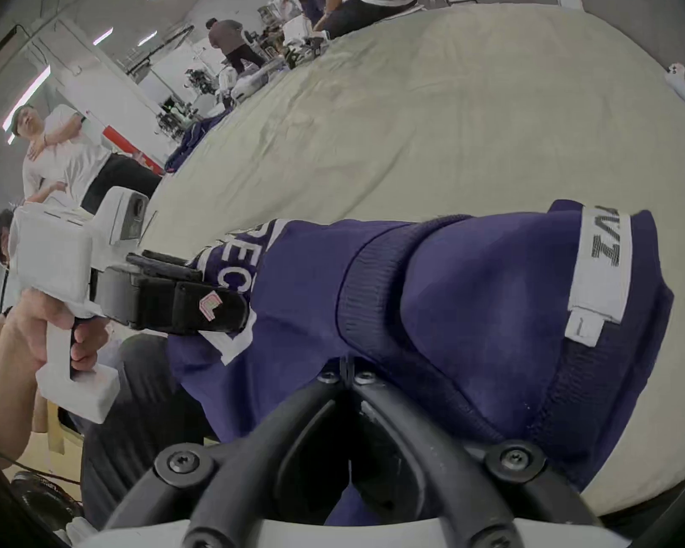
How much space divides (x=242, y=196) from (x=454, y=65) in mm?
381

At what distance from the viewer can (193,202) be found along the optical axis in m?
0.466

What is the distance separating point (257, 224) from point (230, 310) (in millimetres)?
134

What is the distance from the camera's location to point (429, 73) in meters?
0.250

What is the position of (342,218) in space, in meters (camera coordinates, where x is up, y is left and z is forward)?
(0.050, 0.000, 0.215)

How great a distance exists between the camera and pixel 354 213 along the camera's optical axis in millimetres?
209

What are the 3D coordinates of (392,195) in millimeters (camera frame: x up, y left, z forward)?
(67, -43, 197)

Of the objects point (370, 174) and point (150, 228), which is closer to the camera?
point (370, 174)

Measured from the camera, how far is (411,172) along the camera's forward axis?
0.644 ft

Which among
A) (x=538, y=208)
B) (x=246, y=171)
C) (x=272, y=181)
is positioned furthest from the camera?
(x=246, y=171)

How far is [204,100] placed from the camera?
297.3cm

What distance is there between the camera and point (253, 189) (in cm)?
32.7

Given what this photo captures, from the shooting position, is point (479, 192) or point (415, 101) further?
point (415, 101)

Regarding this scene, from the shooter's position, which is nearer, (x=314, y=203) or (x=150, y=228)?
(x=314, y=203)

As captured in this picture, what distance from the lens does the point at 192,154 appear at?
0.763m

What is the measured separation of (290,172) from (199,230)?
213 mm

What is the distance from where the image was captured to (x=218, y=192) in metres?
0.398

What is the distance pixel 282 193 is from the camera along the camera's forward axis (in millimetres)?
281

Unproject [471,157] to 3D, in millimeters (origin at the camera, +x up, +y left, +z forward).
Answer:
(98, -111, 170)

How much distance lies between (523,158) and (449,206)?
0.083m

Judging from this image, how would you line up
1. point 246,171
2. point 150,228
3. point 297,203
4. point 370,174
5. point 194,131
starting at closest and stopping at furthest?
point 370,174 → point 297,203 → point 246,171 → point 150,228 → point 194,131

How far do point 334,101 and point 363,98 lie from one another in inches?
2.55

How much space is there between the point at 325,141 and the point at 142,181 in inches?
62.87
